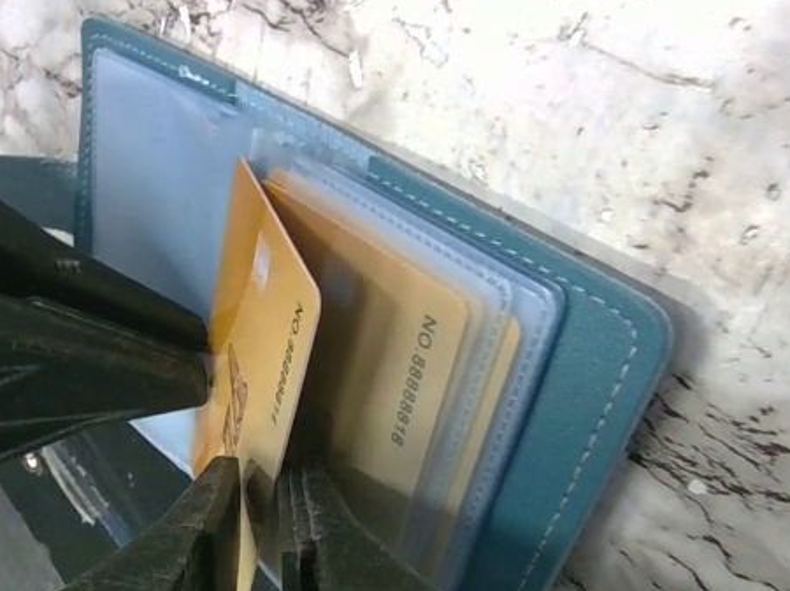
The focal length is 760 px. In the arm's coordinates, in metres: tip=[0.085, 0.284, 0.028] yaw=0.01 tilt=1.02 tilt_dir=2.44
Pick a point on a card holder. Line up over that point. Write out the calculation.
Card holder: pixel (176, 118)
Where the gripper would land: (334, 449)
Offset right in the picture: about -0.044 m
Offset up in the picture: about 0.067 m
Picture right, in the arm's axes = (cos(yaw), sin(yaw)) = (cos(0.01), sin(0.01)) = (1.000, 0.010)
Picture up, in the arm's axes = (-sin(yaw), cos(yaw)) = (-0.010, 1.000)
Move = offset right * picture right + offset up * picture up = -0.044 * (1.000, 0.010) + 0.067 * (-0.010, 1.000) = (-0.045, 0.067) m
New position = tip + move = (0.085, 0.284) + (-0.045, 0.067) = (0.040, 0.351) m
Length of the move = sqrt((-0.045)^2 + 0.067^2) = 0.081 m
Lined up before moving (within 0.02 m)? 0.081 >= 0.02, so no
